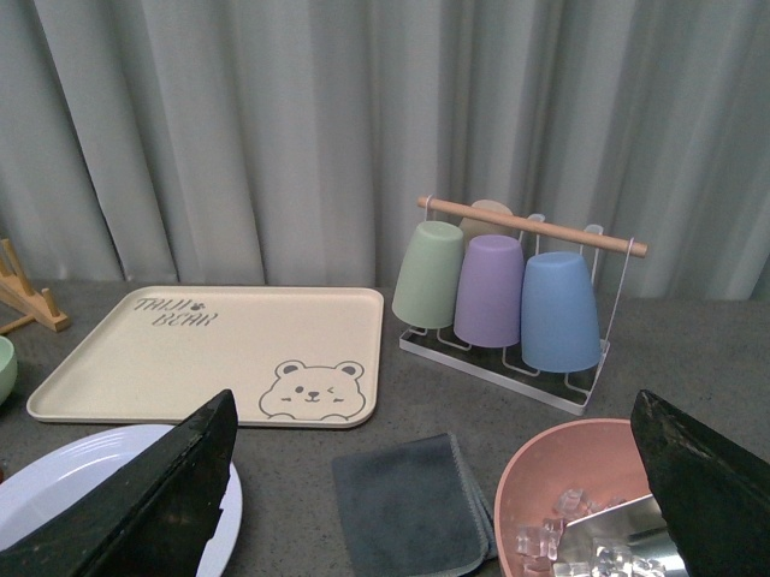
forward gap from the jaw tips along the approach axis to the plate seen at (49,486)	193 mm.
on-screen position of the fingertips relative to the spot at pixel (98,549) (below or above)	Above.
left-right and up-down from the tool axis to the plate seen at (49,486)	Left 297 mm; down 277 mm.
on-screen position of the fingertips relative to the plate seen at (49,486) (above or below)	Above.
